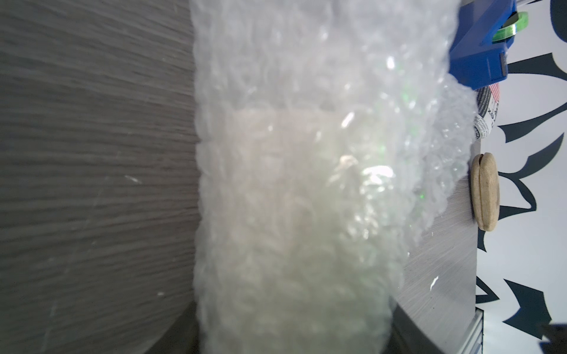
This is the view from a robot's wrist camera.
80 millimetres: is the surface at (325, 323) farther than that from the camera? Return a boolean.
False

200 millimetres: is the surface at (468, 223) farther than that from the camera? Return a boolean.
True

30 millimetres: is the surface at (68, 40) farther than that from the camera? Return a boolean.
True

120 millimetres: is the surface at (342, 320) farther than that from the camera? Return a boolean.
False

100 millimetres: is the surface at (489, 48) farther than that from the camera? Return a boolean.
True

